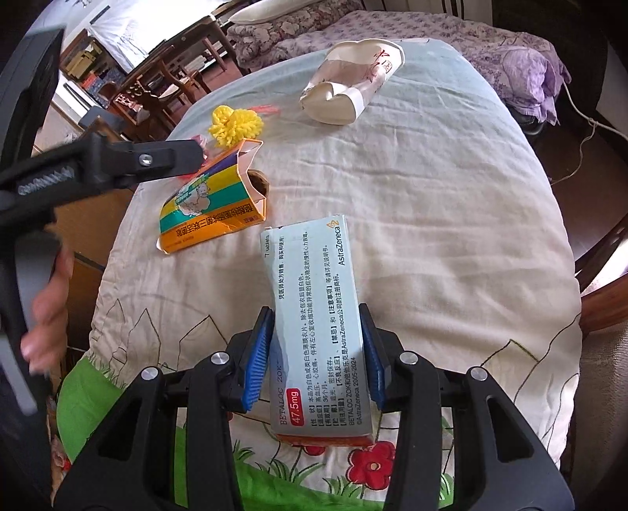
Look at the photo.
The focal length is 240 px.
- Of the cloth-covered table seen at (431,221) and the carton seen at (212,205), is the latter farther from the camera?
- Yes.
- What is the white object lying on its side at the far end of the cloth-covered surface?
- A paper cup
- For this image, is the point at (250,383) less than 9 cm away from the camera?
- Yes.
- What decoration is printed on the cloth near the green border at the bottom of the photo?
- It has red flowers with green leaves or grass printed on it.
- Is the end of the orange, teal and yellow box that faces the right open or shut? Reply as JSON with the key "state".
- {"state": "open"}
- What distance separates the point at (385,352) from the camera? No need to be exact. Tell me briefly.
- Seen from the camera, the point at (385,352) lies at a depth of 8 cm.
